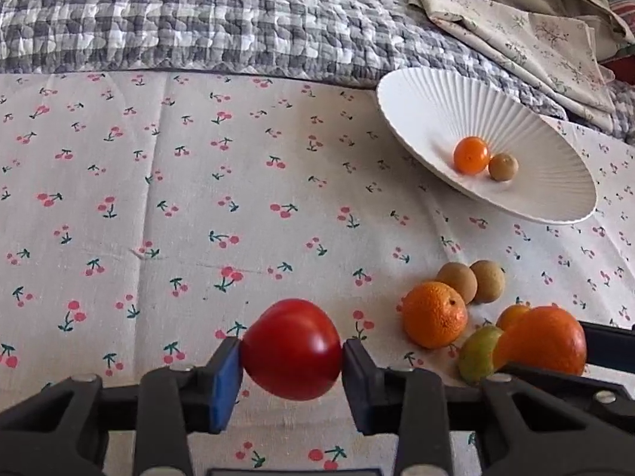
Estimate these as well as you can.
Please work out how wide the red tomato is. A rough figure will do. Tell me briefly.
Probably around 3 centimeters.
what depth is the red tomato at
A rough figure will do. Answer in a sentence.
It's 14 centimeters away.
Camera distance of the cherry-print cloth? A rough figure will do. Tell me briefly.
25 centimeters.
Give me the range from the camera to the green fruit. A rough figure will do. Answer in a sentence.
I'd estimate 22 centimeters.
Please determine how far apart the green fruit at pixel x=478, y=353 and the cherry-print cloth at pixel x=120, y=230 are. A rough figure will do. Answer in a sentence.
It comes to 22 centimeters.
